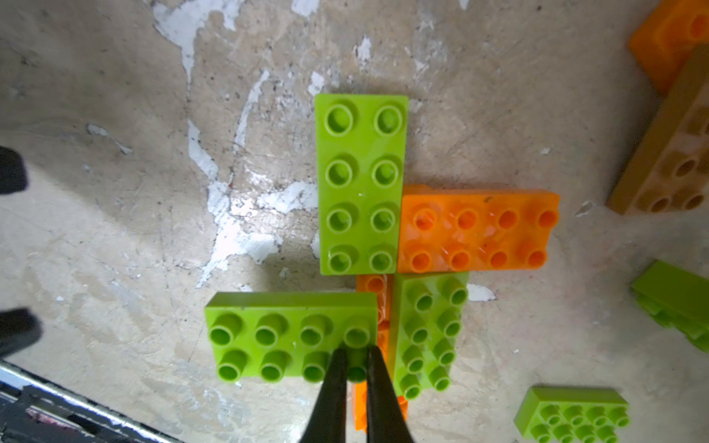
Query: camera image wise should i go up or down to be aiming at the green square at (429, 297)
Result: up
Query: How far forward, along the gripper's axis, is the green brick at (360, 123) from the tips of the jaws, in metres?
Result: 0.027
Query: Would lining up on the green square at (429, 297) mean heading right? True or false?
Result: true
